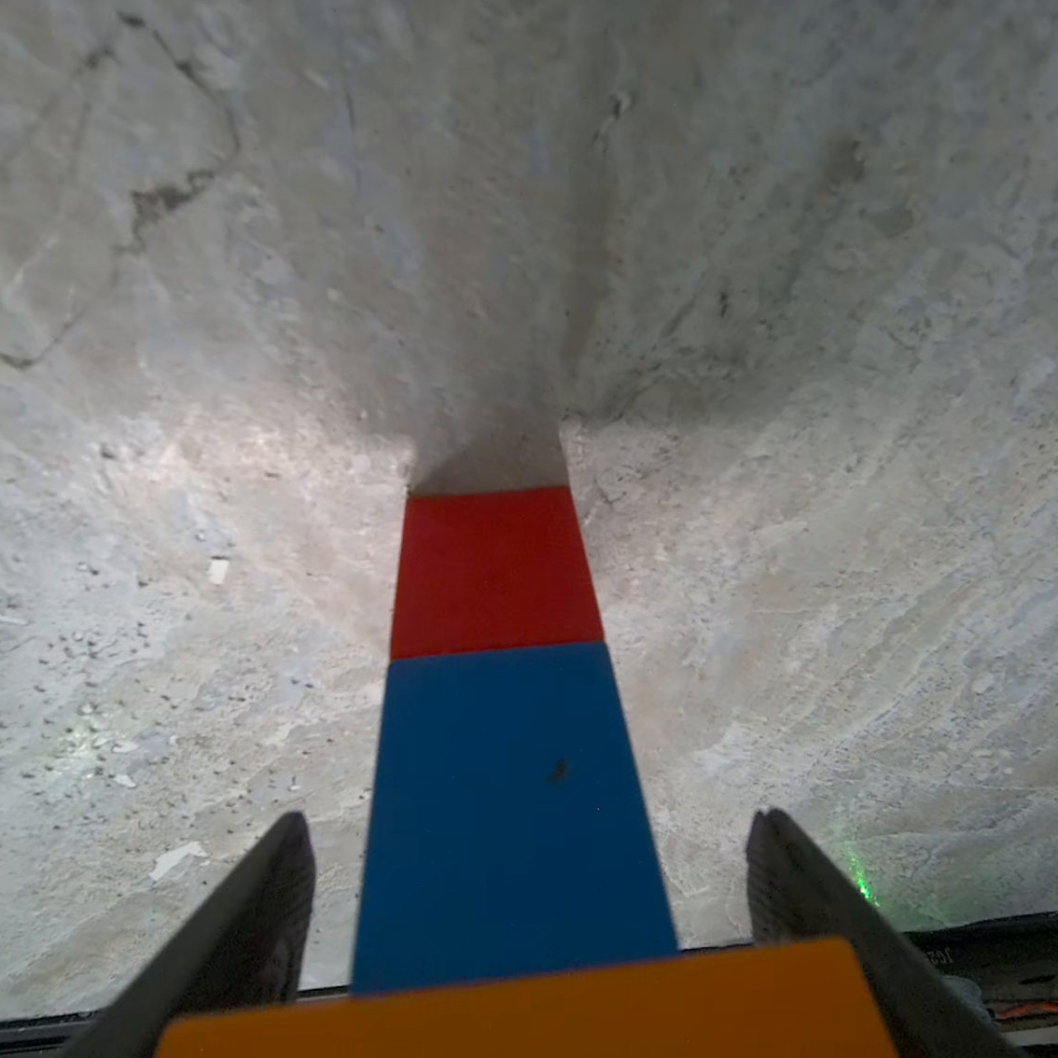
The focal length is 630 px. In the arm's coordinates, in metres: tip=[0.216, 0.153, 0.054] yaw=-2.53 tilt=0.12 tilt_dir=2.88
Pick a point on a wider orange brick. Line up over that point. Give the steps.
Wider orange brick: pixel (530, 1004)
Where the gripper would land: (507, 606)
Offset right in the image ≈ -0.002 m
Offset up in the image ≈ 0.027 m, after correcting for the viewing angle (in raw pixels, the point is below the landing spot)
Image right, in the arm's axes = (cos(yaw), sin(yaw)) = (cos(-2.53), sin(-2.53)) = (-0.819, -0.574)
Image up, in the arm's axes = (-sin(yaw), cos(yaw)) = (0.574, -0.819)
Move = offset right × image right + offset up × image up = -0.002 × (-0.819, -0.574) + 0.027 × (0.574, -0.819) = (0.017, -0.021) m
Target = tip + move = (0.216, 0.153) + (0.017, -0.021) = (0.233, 0.132) m
Distance to move = √(0.017² + (-0.021)²) = 0.027 m
Lined up before the move (within 0.02 m)? 0.027 ≥ 0.02, so no
